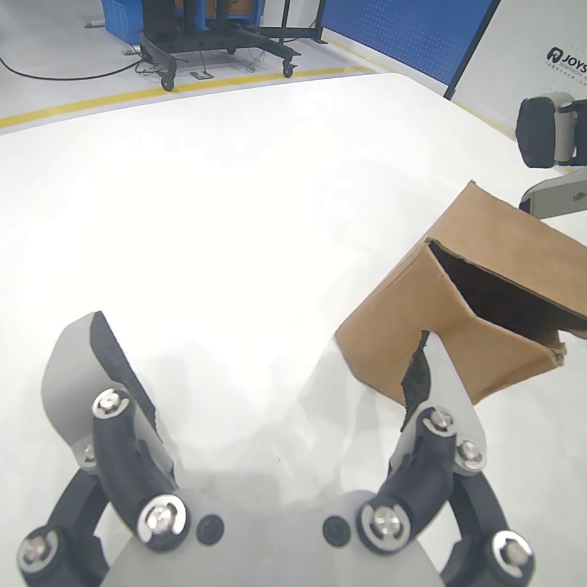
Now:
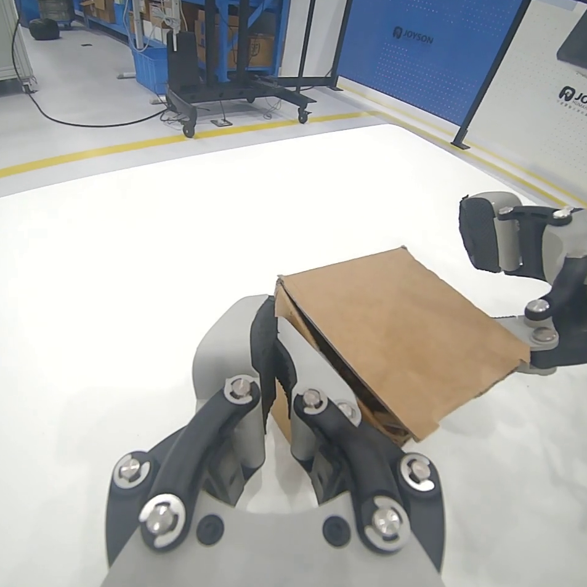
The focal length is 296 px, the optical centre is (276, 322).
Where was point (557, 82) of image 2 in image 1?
[545, 43]
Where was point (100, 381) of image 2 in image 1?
[174, 302]
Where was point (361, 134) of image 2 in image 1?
[372, 81]
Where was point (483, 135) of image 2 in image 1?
[471, 96]
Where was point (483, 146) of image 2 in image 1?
[470, 107]
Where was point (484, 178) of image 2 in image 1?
[490, 130]
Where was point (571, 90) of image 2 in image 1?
[559, 52]
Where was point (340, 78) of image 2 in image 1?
[325, 30]
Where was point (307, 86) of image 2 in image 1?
[290, 37]
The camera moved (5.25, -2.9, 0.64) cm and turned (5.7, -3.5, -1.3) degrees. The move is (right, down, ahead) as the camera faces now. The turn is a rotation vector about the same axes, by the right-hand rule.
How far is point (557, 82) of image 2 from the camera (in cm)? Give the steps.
Match in image 1: (545, 43)
Lens distortion: too large to triangulate
Depth ~ 186.0 cm
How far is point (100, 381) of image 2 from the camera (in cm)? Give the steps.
Match in image 1: (174, 302)
Lens distortion: small
Corrected for the turn = (174, 302) rotated by (-5.7, 3.5, 1.3) degrees = (194, 330)
Shift in x = 194 - 100 = 94 px
Pixels from centre = 194 - 276 = -82 px
Depth = (focal length * move right - pixels from centre * move ahead) / shift = (296 * 5.25 - (-82) * 0.64) / 94 = (1554 - (-52.48)) / 94 = 1606.48 / 94 = 17.1 cm
